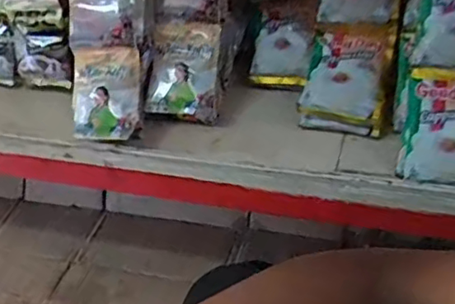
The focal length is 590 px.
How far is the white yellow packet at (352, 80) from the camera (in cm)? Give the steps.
Endpoints: (346, 25), (346, 133)
True span ≈ 12.6 cm
Apparent span = 133 − 25 = 108 px
Distance = focal length × true span ÷ apparent span = 590 × 12.6 ÷ 108 = 68.8 cm
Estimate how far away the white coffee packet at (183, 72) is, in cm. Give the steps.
Endpoints: (183, 23), (183, 118)
True span ≈ 11.4 cm
Apparent span = 118 − 23 = 95 px
Distance = focal length × true span ÷ apparent span = 590 × 11.4 ÷ 95 = 70.8 cm
